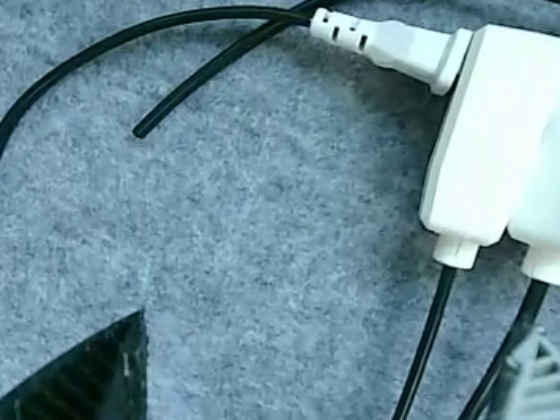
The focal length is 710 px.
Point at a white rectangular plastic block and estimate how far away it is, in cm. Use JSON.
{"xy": [505, 95], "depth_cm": 16.1}
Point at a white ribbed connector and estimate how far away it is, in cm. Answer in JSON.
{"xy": [428, 56], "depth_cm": 16.8}
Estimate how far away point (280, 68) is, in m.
0.20
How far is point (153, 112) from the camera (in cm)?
20.6
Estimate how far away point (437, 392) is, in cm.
19.9
